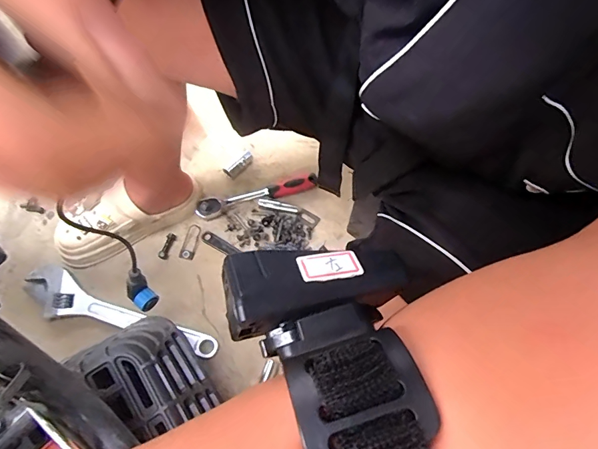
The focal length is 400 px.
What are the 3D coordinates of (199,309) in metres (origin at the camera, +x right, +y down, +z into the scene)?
(-0.176, 0.150, 0.709)

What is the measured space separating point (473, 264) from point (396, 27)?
0.147m

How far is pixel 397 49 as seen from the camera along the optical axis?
23.7 centimetres

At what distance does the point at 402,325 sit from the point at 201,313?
2.033 feet

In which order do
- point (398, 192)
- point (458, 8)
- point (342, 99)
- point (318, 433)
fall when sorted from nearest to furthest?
point (318, 433)
point (458, 8)
point (398, 192)
point (342, 99)

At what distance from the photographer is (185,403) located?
47.3 cm

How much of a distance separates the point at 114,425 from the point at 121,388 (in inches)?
2.79

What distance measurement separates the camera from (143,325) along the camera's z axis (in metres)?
0.545

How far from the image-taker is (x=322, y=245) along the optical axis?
2.535 feet

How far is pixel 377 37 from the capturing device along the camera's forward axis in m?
0.242

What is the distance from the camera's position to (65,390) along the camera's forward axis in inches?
14.15

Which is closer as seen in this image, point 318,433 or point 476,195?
point 318,433

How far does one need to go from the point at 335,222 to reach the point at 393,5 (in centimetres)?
57.1

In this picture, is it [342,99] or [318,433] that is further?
[342,99]

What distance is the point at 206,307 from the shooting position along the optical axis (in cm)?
71.2

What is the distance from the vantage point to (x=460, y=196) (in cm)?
27.1

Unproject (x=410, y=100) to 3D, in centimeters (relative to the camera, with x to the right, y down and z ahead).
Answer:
(6.6, -7.2, 23.4)

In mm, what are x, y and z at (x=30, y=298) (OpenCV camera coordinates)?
(-467, 130, 698)

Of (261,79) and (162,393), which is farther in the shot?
(162,393)

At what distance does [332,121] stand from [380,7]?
0.188 metres

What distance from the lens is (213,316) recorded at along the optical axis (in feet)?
2.311

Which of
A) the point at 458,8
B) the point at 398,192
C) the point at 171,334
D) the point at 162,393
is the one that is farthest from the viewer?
the point at 171,334

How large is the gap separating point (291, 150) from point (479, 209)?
24.77 inches
